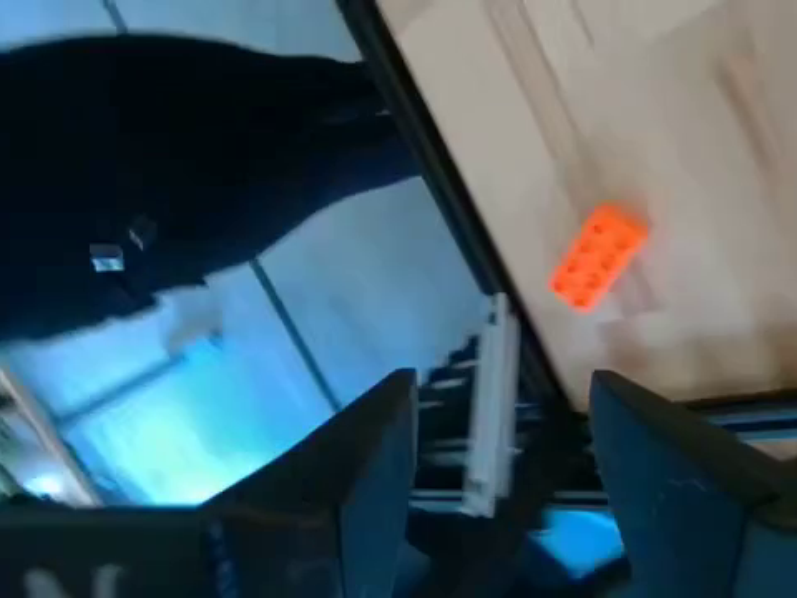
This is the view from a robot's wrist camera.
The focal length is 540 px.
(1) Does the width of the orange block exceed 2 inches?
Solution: No
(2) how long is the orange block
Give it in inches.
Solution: 2.8 inches
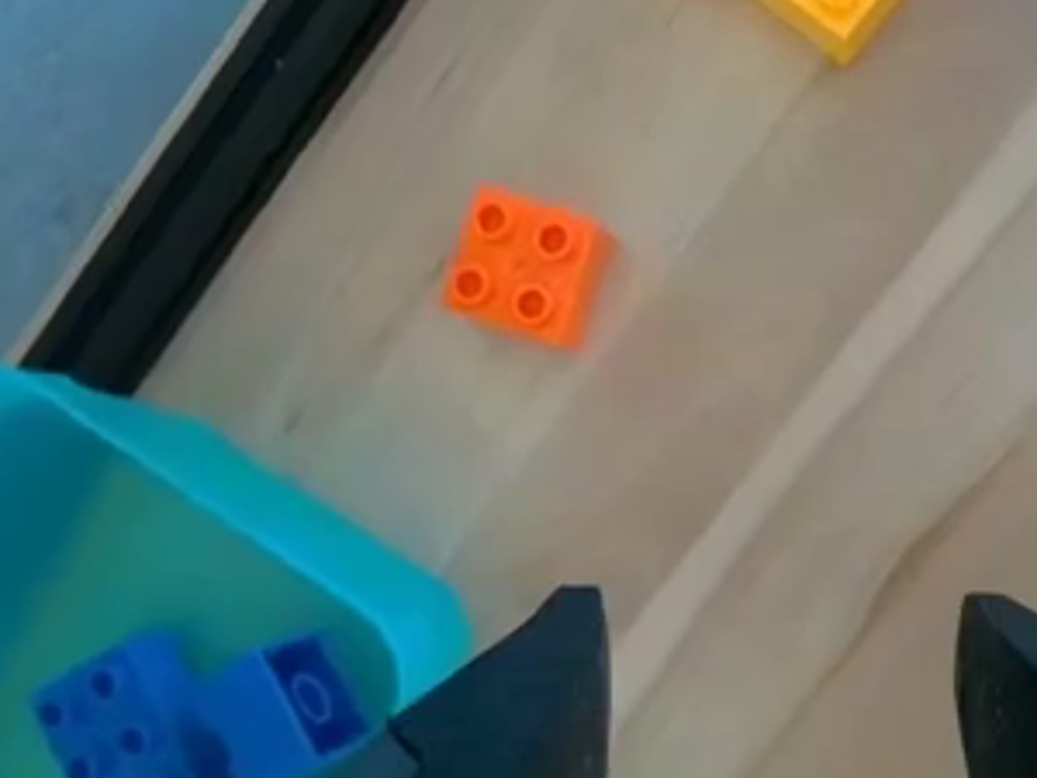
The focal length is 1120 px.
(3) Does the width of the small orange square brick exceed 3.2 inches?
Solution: No
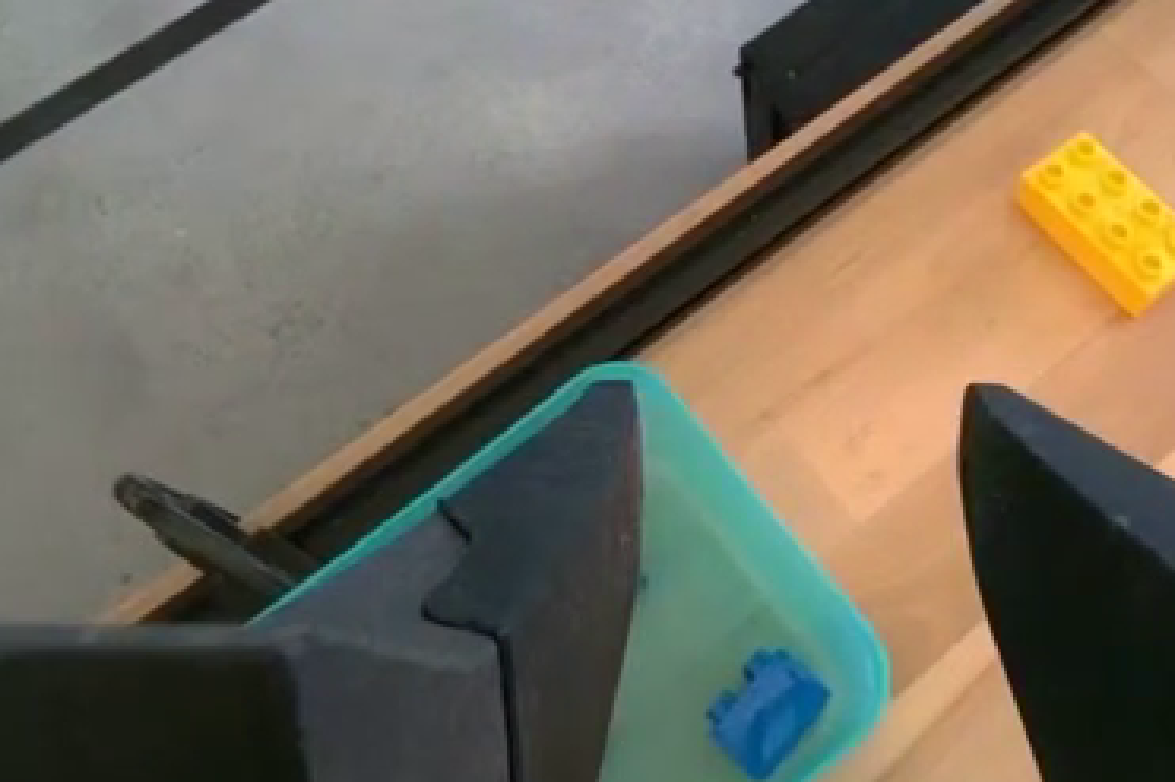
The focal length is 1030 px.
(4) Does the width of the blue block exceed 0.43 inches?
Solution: Yes
